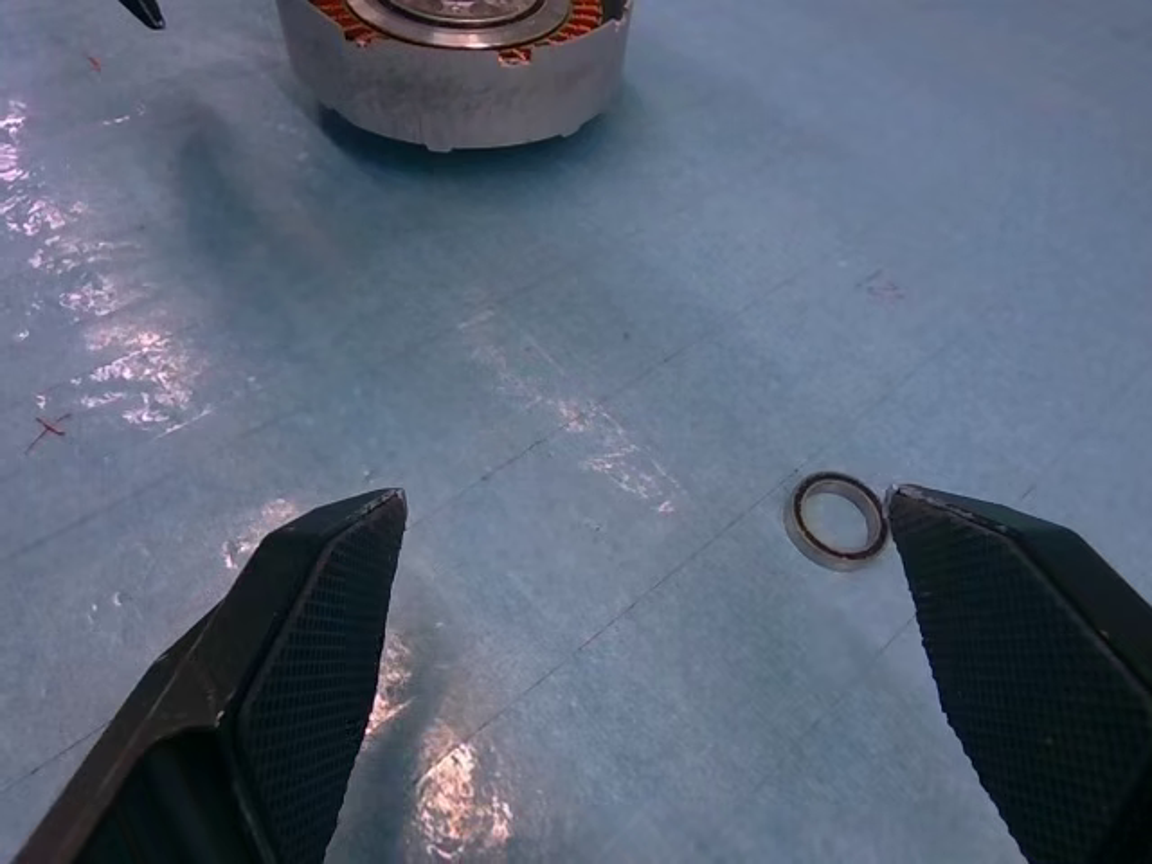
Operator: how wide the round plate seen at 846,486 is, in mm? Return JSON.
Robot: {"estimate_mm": 20}
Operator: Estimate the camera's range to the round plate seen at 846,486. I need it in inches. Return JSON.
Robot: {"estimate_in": 6.0}
